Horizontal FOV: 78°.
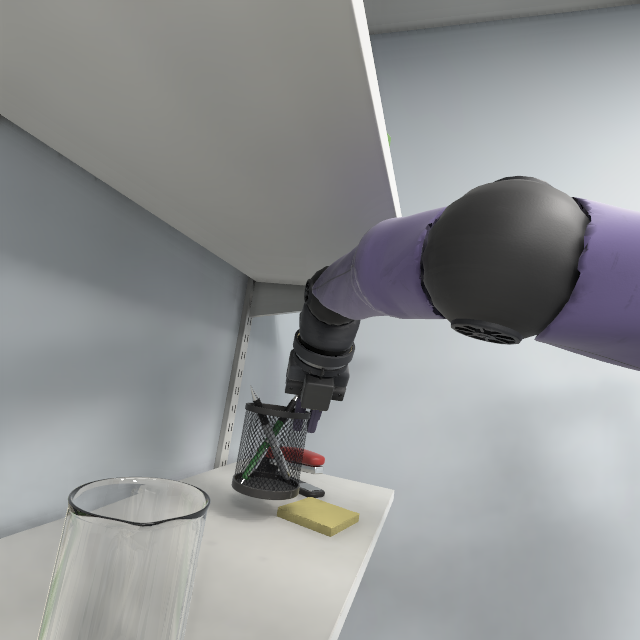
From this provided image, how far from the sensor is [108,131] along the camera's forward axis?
0.30 metres

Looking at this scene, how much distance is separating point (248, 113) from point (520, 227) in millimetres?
183

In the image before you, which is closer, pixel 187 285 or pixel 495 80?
pixel 187 285

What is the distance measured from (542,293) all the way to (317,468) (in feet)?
1.59

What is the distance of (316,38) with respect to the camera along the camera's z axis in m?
0.19

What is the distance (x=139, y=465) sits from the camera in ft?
1.66

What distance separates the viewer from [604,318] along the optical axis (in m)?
0.17

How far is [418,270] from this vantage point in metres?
0.22

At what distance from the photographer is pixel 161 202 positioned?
42.4cm

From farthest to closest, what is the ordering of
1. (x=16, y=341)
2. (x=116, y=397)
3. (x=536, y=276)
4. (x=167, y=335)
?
(x=167, y=335), (x=116, y=397), (x=16, y=341), (x=536, y=276)

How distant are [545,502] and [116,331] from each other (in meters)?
0.90

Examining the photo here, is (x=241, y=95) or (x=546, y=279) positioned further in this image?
(x=241, y=95)

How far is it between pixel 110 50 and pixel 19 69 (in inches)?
3.01

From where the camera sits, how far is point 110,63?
229mm

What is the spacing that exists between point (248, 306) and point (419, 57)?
0.93 meters

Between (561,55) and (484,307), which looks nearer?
(484,307)

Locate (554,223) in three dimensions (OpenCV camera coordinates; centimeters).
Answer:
(10.1, -4.2, 17.0)

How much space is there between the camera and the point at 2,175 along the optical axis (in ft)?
1.05

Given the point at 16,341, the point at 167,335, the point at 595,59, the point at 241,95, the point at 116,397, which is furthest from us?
the point at 595,59

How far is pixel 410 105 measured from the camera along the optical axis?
1106mm

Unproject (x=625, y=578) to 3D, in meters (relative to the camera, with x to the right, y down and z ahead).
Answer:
(0.608, 0.514, 0.783)

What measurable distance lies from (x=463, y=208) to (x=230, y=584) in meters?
0.33

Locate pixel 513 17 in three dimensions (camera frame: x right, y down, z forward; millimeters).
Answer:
(525, -820, 1068)
